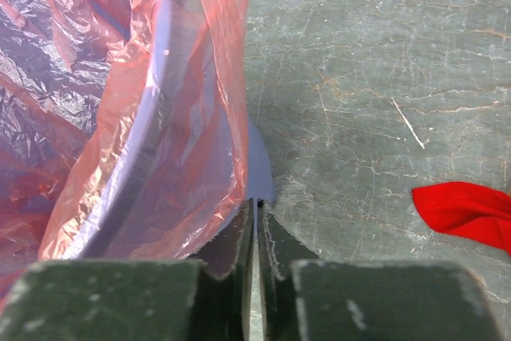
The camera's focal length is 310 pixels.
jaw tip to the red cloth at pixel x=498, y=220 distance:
0.24 meters
